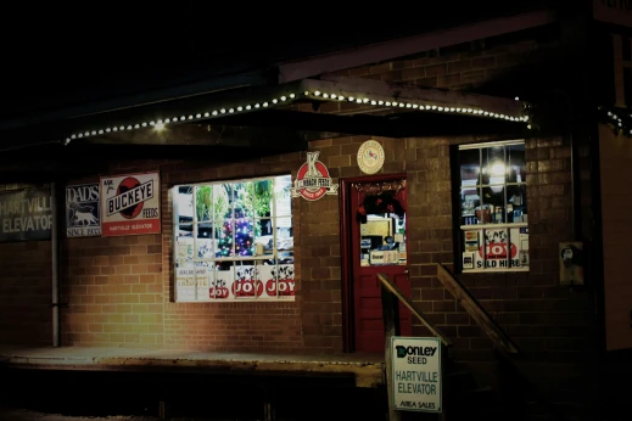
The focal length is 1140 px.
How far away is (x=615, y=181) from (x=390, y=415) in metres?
3.46

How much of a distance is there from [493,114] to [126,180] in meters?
6.65

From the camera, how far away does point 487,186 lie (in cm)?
1276

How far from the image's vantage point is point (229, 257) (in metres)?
15.2

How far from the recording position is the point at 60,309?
17259mm

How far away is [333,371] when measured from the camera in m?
12.2

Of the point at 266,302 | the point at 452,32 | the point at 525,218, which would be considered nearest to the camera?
the point at 452,32

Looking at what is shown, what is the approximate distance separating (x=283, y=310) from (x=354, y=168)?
216cm

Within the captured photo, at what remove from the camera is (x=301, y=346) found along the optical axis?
46.9 feet

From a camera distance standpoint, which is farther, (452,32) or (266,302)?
(266,302)

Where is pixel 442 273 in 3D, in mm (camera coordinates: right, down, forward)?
(1423, 705, 12725)

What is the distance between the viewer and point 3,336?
1814cm

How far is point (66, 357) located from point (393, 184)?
16.3ft

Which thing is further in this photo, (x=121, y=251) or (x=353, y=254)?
(x=121, y=251)

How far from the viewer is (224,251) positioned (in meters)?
15.3

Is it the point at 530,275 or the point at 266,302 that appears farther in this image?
the point at 266,302

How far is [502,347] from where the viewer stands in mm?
12144

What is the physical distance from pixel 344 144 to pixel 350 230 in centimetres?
106

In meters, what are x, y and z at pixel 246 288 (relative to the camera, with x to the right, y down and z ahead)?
(-0.91, 1.04, 15.04)

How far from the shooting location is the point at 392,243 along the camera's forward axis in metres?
13.7

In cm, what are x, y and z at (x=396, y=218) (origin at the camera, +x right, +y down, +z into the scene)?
(97, 10, 1369)

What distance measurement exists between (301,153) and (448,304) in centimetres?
287

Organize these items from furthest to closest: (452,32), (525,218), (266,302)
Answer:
1. (266,302)
2. (525,218)
3. (452,32)
